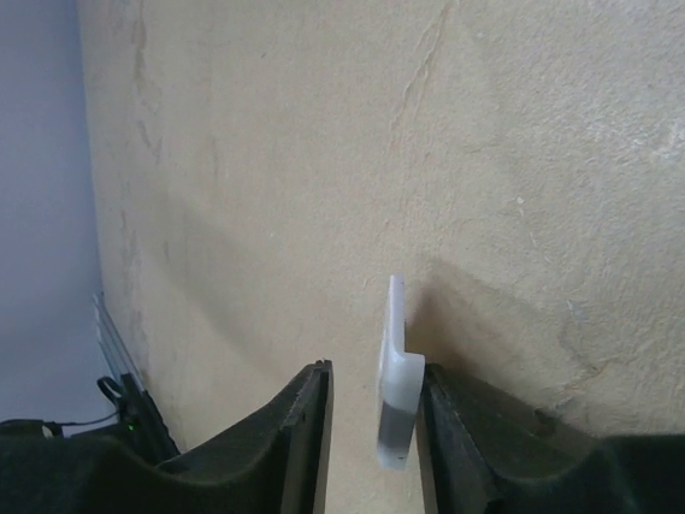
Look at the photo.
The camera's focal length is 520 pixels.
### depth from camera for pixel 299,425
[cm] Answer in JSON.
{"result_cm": 9.8}

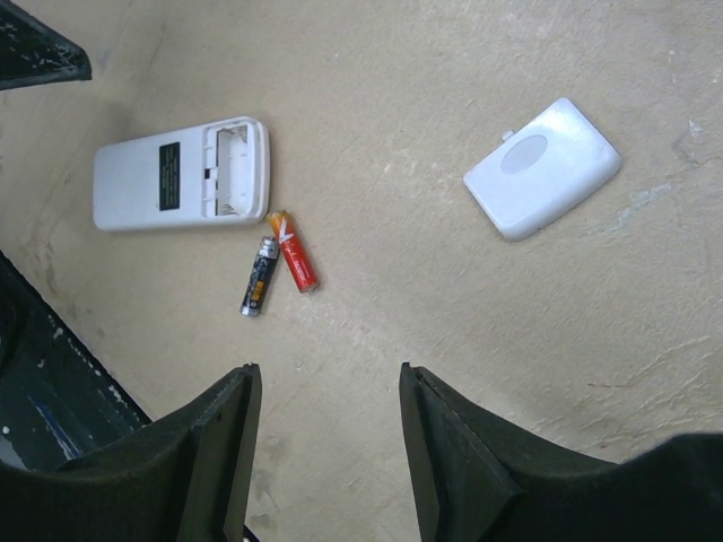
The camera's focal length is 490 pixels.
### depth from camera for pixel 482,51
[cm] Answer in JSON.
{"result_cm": 20.6}

